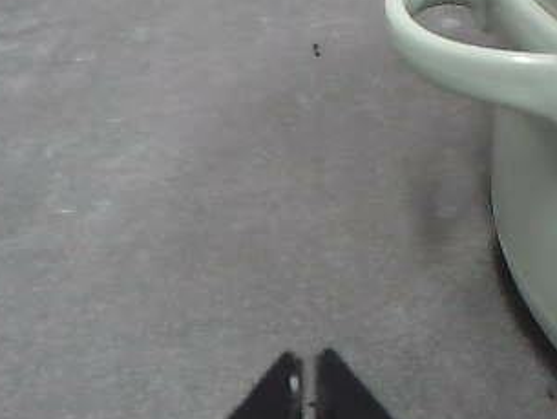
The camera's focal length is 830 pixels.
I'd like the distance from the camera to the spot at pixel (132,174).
I'd estimate 40.1 cm.
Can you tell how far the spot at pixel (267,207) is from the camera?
About 36.2 cm.
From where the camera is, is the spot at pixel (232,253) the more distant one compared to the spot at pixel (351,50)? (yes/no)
No.
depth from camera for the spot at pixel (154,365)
About 29.9 cm.
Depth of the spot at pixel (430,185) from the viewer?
I'd estimate 35.4 cm.
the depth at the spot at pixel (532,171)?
Close to 21.9 cm.
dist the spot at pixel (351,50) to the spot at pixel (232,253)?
About 17.9 cm, straight-line.
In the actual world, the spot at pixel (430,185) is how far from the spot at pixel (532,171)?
roughly 13.5 cm
